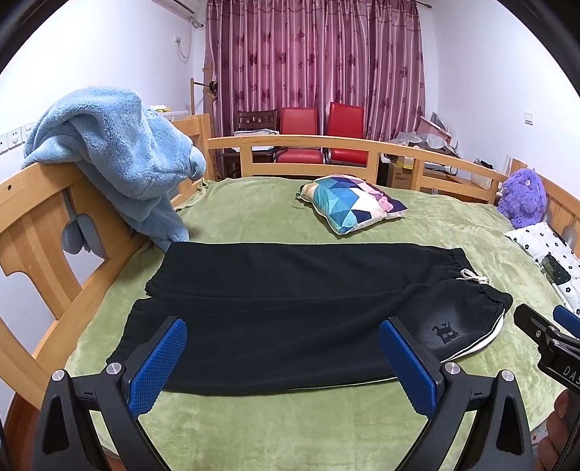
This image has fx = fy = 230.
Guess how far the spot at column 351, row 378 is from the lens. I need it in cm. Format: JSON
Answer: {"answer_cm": 32.1}
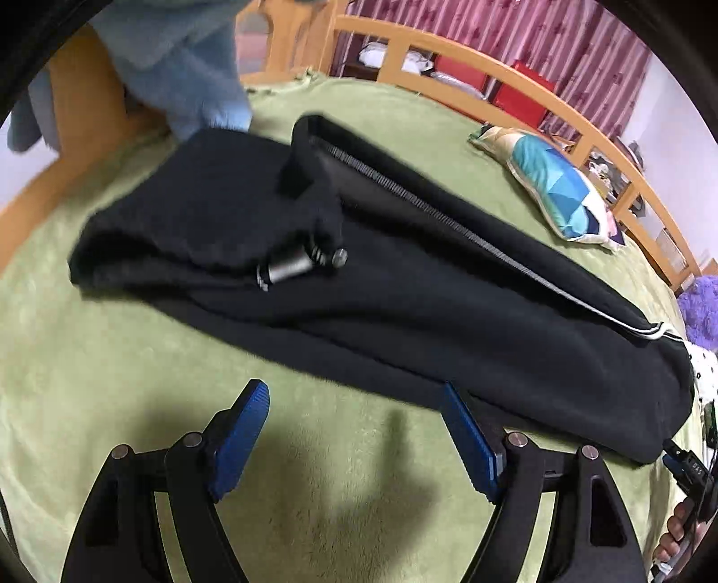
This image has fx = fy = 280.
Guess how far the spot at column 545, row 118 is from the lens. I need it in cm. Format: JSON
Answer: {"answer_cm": 122.1}
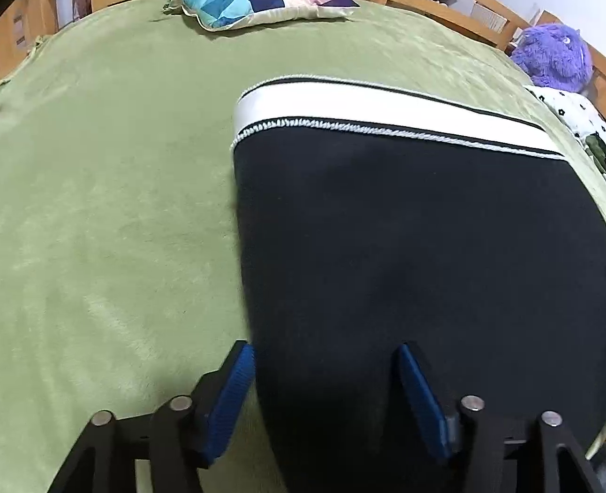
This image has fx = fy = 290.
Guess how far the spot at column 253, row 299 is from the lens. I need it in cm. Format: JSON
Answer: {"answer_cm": 14.3}
